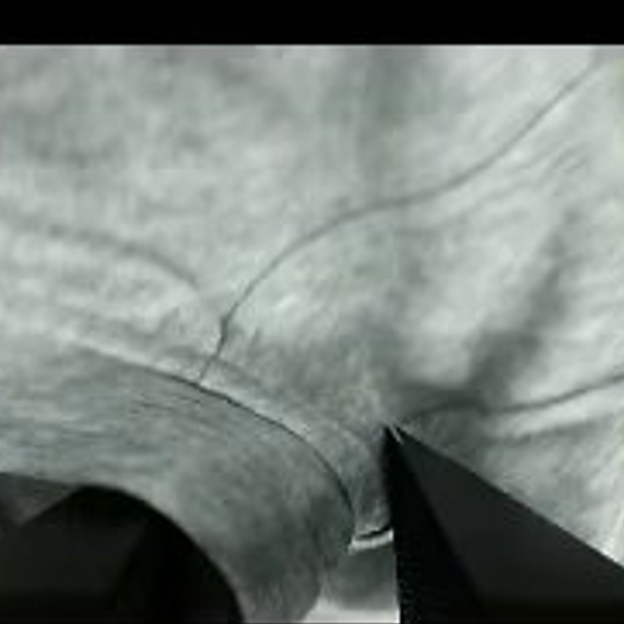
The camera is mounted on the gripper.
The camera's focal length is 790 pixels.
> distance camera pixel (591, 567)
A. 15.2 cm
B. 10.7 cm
B
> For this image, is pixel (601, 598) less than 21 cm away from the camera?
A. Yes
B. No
A
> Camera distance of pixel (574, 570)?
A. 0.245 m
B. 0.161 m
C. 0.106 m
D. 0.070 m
C
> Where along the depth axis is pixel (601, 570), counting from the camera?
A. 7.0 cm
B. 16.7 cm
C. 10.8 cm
C
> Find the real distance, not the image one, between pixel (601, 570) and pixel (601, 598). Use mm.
4 mm
